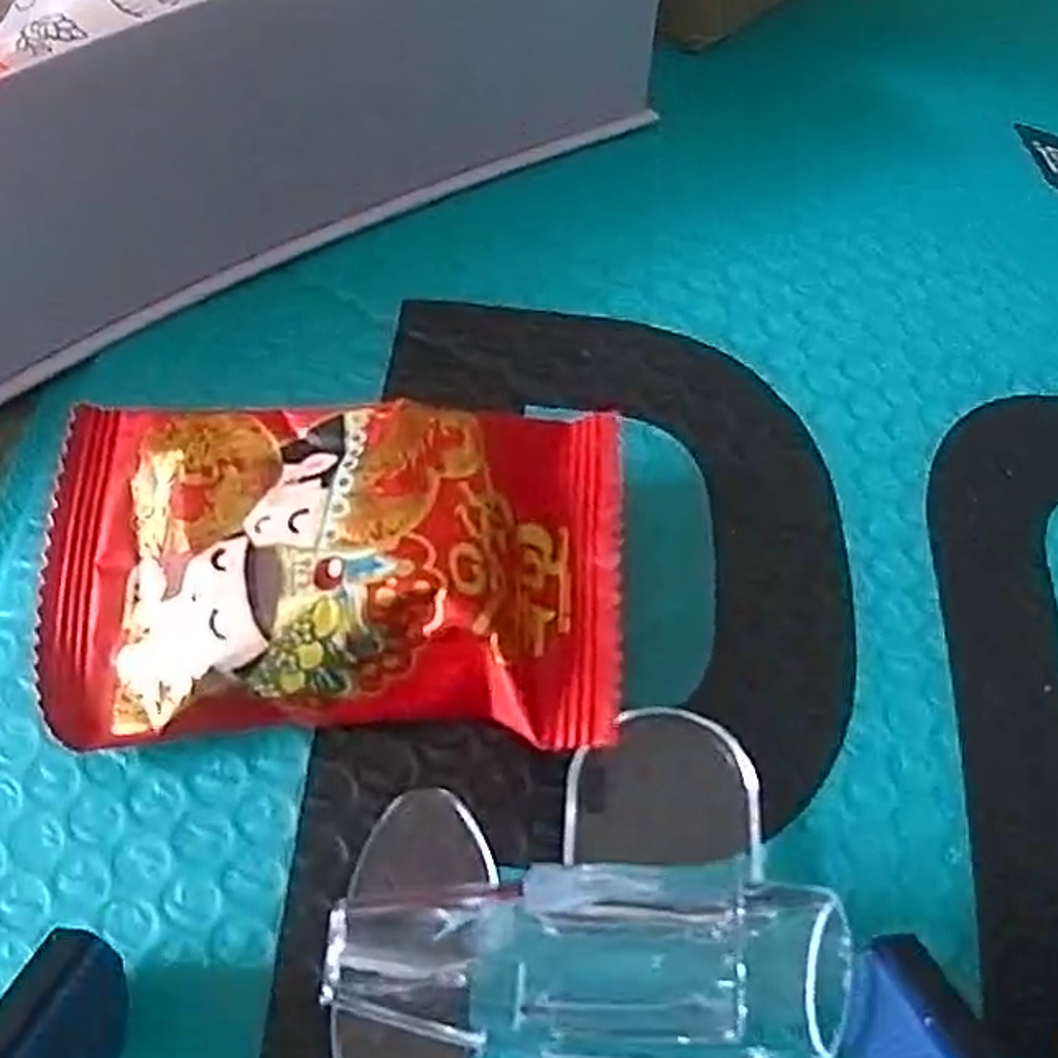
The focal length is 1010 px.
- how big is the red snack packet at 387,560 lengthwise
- 8.0 cm
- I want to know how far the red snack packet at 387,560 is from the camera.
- 12.5 cm
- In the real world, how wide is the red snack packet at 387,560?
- 4.4 cm
